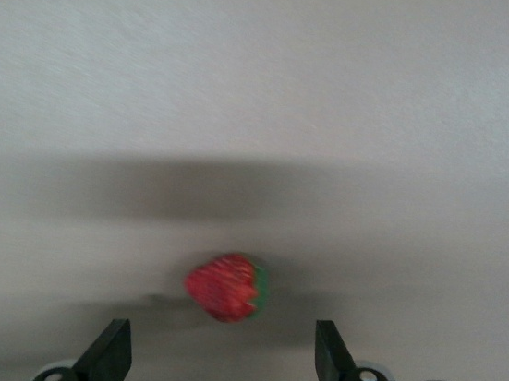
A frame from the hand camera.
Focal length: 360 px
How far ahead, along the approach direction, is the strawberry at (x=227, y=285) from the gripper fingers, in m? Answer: 0.008 metres ahead.
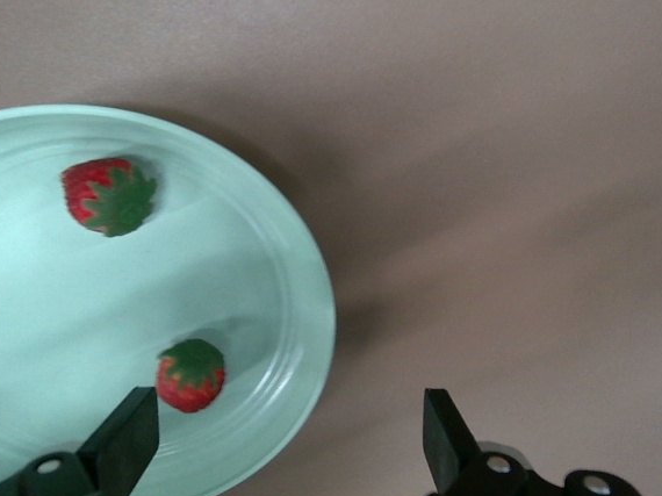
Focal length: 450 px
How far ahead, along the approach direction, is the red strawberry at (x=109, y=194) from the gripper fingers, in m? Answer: 0.010 metres ahead.
